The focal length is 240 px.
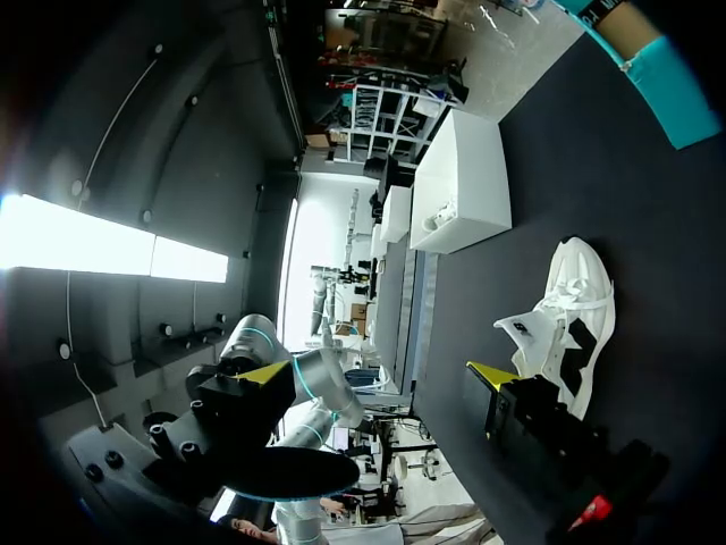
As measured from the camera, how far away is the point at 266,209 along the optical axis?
4.465 m

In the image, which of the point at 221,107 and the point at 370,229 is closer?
the point at 221,107

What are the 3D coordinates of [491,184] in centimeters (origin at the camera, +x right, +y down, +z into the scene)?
(24.6, -21.0, 45.5)

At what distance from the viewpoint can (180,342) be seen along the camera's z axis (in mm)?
2211

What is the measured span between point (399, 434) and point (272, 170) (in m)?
5.892

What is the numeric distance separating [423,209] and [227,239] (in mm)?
3879

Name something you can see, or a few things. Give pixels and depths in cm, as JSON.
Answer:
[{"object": "shoe", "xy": [567, 317], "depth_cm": 21.6}]

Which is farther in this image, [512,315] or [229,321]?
[229,321]

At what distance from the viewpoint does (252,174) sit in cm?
379.7

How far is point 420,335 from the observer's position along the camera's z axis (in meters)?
1.051

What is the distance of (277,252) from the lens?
14.768 feet

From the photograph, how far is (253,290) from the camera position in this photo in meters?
4.404

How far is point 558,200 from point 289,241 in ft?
16.072

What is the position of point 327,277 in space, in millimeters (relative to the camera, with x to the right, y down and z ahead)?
(-385, -14, 1708)

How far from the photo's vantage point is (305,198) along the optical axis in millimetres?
4710

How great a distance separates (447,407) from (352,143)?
193.21 inches

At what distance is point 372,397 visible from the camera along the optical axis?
2.088m
